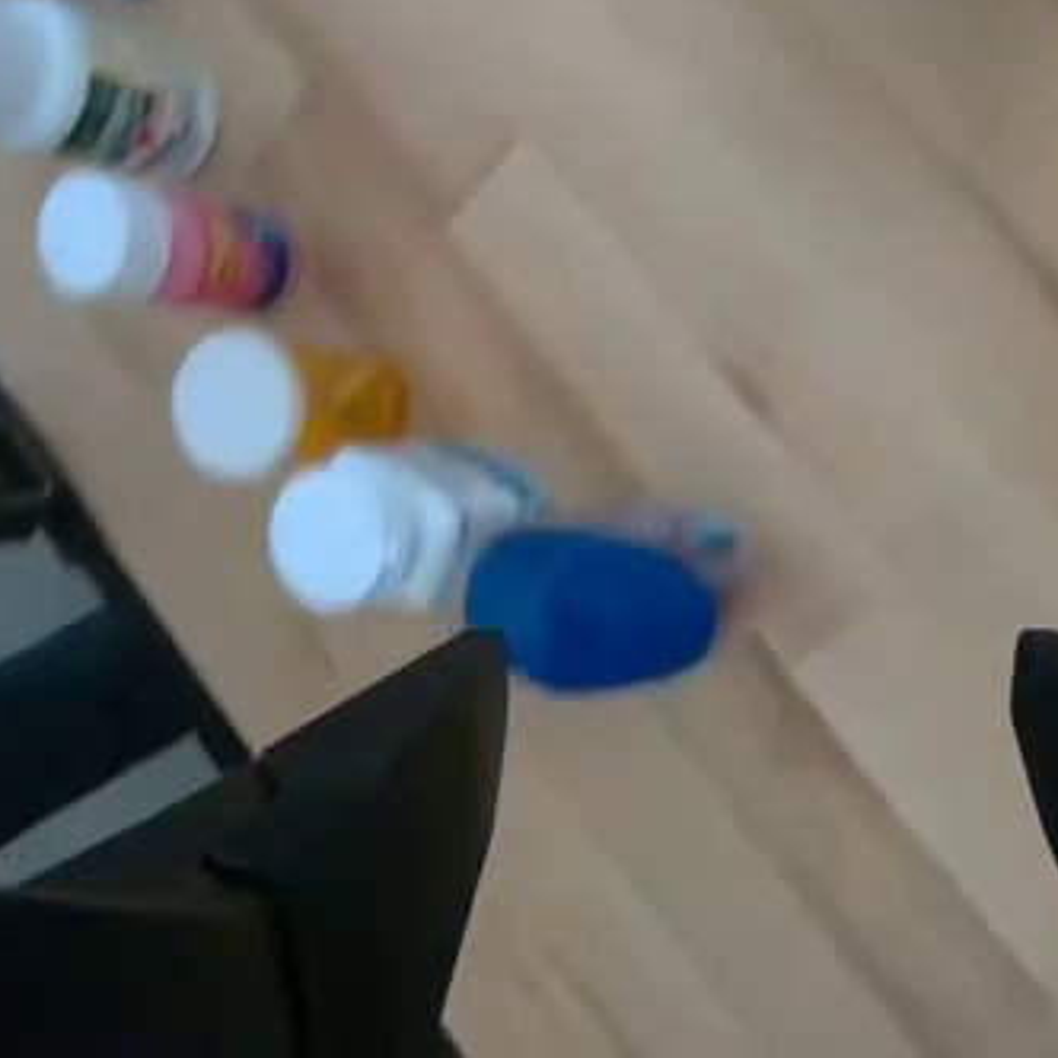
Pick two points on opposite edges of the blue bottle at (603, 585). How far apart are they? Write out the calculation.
Actual size ≈ 4.2 cm
Edge pixels: (590, 521), (625, 686)
Apparent size = √((625 − 590)² + (686 − 521)²) = 169 px
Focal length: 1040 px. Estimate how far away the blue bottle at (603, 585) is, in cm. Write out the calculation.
Distance from the camera = focal length × actual size / apparent size = 1040 × 4.2 / 169 = 25.8 cm
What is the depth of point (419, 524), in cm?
29.3
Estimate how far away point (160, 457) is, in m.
0.411
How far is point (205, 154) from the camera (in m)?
0.389
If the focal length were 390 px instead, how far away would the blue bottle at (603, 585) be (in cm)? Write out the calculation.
Distance from the camera = focal length × actual size / apparent size = 390 × 4.2 / 169 = 9.7 cm
